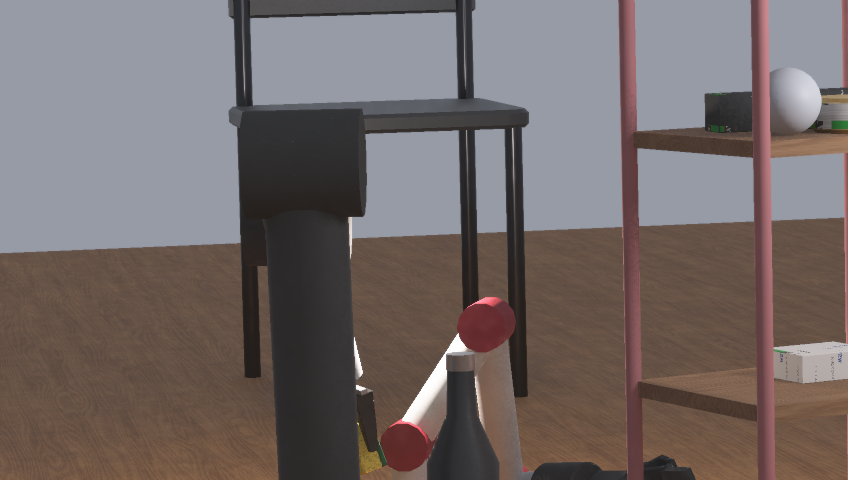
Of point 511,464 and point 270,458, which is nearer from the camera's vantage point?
point 511,464

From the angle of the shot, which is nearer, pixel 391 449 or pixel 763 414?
pixel 763 414

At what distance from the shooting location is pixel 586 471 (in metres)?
3.731

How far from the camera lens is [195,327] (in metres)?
6.036

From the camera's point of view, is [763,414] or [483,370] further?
[483,370]

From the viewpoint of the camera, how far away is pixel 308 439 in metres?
3.130

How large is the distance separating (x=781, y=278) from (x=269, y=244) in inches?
143.87

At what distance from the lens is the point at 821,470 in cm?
426.3

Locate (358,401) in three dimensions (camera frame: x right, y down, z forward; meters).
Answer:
(-0.074, 0.182, 3.537)

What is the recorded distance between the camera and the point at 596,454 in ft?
14.569

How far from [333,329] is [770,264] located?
0.436 metres

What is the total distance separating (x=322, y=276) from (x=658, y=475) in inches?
29.34

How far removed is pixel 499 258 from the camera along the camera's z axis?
283.18 inches

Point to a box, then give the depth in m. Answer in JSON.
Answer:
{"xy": [811, 362], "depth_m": 3.181}

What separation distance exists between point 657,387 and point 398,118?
1.786m

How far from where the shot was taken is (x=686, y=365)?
17.495ft

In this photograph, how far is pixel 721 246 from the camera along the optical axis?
7.340 m

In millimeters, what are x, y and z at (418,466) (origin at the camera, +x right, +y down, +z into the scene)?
(-6, 264, 3660)
